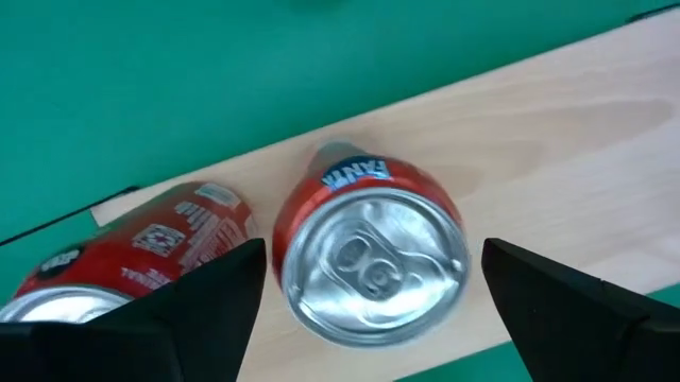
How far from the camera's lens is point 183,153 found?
0.238 m

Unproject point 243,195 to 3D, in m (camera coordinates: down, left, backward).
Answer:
(0.001, 0.059, -0.205)

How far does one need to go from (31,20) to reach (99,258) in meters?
0.194

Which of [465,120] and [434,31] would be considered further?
[434,31]

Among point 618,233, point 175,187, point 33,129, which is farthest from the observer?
point 618,233

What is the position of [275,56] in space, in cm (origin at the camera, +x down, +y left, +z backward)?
(-9.2, 4.5, -23.0)

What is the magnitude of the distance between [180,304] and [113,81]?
216 millimetres

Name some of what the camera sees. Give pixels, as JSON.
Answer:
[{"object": "Fanta can", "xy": [370, 258]}]

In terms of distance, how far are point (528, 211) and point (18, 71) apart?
0.345 m

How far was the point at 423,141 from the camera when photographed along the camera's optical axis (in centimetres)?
21.2

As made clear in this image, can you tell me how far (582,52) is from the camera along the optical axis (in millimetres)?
211

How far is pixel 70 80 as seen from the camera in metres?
0.216

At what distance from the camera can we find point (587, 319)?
67 millimetres

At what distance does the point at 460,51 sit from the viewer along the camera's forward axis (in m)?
0.246

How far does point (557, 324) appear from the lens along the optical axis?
75 mm

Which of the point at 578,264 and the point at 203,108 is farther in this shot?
the point at 578,264

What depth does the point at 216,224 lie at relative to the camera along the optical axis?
15.5cm

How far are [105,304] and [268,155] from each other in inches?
4.73
